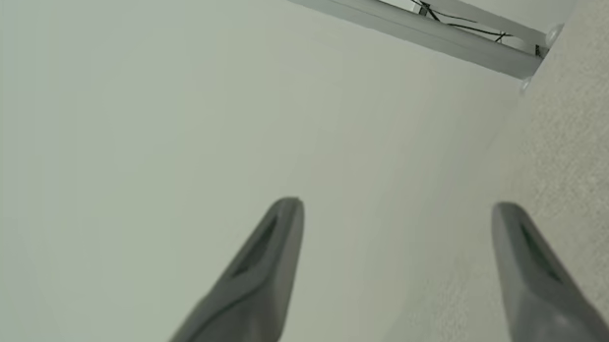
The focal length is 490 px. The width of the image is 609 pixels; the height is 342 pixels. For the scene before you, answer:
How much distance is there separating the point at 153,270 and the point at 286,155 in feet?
1.285

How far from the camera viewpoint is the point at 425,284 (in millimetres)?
443

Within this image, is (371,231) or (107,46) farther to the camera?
(371,231)

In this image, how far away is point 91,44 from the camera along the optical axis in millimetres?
736

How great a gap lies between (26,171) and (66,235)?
14.2 centimetres

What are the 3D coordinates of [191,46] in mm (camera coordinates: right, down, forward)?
(-151, -171, 711)

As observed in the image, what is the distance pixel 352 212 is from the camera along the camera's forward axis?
32.56 inches

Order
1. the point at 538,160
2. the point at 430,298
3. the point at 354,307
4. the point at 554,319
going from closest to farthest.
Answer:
the point at 554,319 → the point at 538,160 → the point at 430,298 → the point at 354,307

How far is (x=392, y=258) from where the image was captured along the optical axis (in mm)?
877

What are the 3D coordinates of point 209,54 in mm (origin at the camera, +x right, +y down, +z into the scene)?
(-128, -162, 713)

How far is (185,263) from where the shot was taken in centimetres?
96.5

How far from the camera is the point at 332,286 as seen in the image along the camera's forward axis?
0.942m

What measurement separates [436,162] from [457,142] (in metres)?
0.049

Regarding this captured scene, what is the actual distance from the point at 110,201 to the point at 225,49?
368 mm

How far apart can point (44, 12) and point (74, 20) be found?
0.127ft

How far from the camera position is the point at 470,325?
0.312 m

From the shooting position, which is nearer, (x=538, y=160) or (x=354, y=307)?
(x=538, y=160)

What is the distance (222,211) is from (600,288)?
2.401 feet

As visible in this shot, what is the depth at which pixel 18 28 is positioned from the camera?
74.1 centimetres

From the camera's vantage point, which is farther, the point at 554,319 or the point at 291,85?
the point at 291,85

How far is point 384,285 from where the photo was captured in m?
0.922

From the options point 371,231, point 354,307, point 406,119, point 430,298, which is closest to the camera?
point 430,298

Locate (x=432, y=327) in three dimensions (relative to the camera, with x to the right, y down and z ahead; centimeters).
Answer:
(10.7, 13.3, 39.1)
